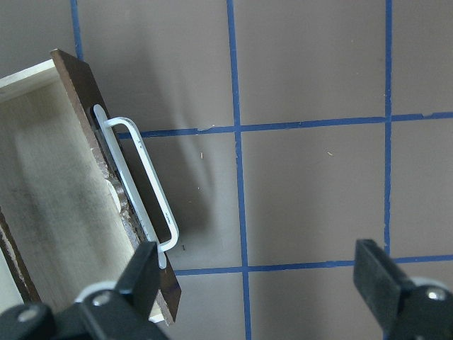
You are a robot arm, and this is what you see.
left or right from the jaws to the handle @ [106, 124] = left
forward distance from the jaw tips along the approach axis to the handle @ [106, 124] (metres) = 0.21
